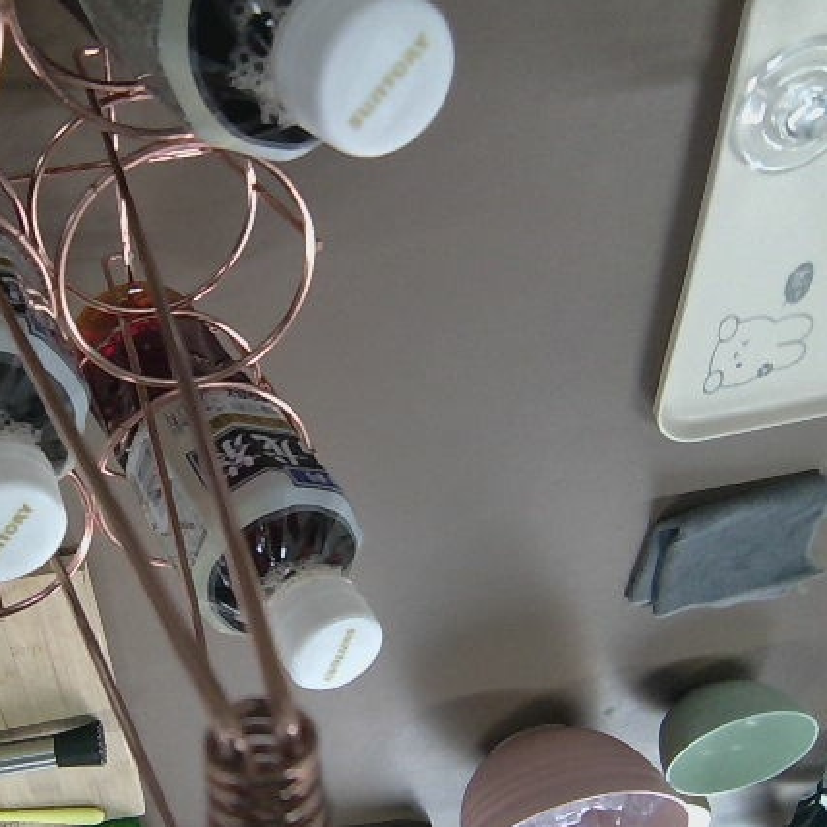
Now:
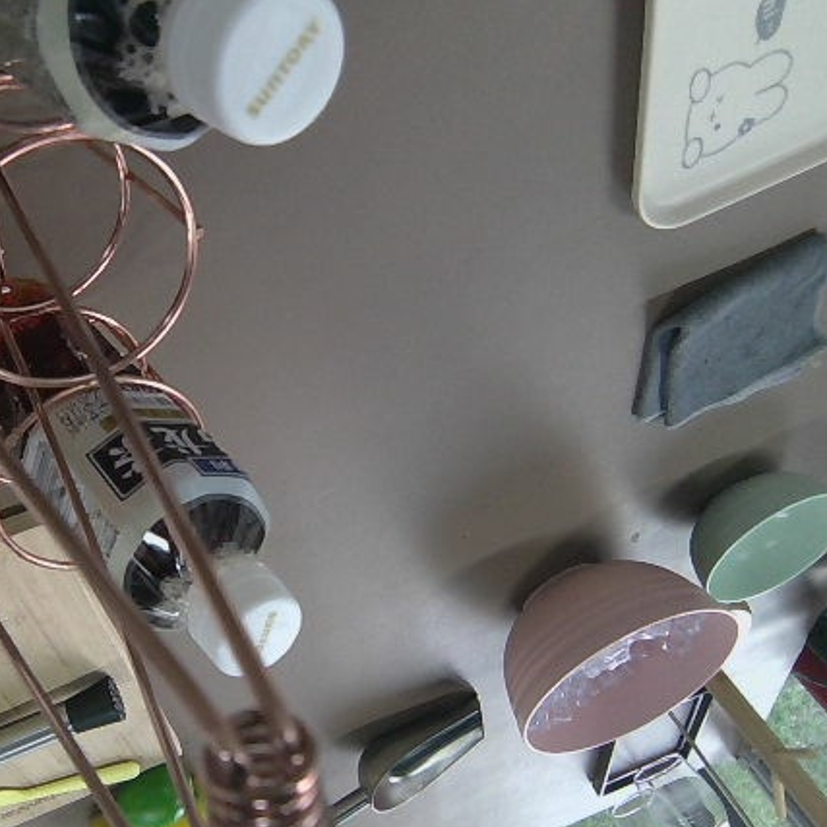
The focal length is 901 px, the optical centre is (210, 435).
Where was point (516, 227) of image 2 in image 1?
[546, 410]
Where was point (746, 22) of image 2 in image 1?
[777, 285]
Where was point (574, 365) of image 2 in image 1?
[578, 539]
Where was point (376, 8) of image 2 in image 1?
[461, 214]
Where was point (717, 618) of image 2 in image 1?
[670, 806]
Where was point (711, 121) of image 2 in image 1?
[734, 359]
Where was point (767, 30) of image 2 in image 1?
[795, 296]
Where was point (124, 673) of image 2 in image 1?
[113, 723]
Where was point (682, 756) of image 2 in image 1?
out of view
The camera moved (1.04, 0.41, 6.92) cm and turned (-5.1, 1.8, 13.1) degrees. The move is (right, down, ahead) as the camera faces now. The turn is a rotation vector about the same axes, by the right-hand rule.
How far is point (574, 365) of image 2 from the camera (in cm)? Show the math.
In image 1: (578, 539)
Lens distortion: small
Without the rotation = (578, 539) rotated by (5.1, -1.8, -13.1) degrees = (550, 377)
Shift in x = 550 - 574 = -24 px
Pixels from centre = 550 - 210 = 340 px
Depth = (focal length * move right - pixels from centre * move ahead) / shift = (901 * 1.04 - 340 * 6.92) / (-24) = (937.04 - 2352.8) / (-24) = -1415.76 / (-24) = 59.0 cm
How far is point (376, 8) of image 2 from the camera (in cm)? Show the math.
In image 1: (461, 214)
Lens distortion: small
Without the rotation = (461, 214) rotated by (5.1, -1.8, -13.1) degrees = (371, 80)
Shift in y = 80 - 8 = 72 px
Pixels from centre = 80 - 435 = -355 px
Depth = (focal length * move down - pixels from centre * move ahead) / shift = (901 * 0.41 - (-355) * 6.92) / 72 = (369.41 - (-2456.6)) / 72 = 2826.01 / 72 = 39.3 cm
